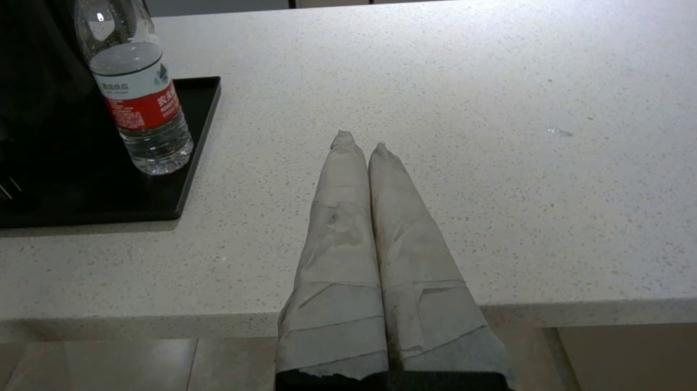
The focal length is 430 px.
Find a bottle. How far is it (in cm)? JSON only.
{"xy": [118, 40], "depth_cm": 34.5}
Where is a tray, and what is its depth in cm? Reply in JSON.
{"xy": [112, 195], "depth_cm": 40.7}
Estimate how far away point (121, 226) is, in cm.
38.4
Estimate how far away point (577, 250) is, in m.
0.35
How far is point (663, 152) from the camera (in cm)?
42.1
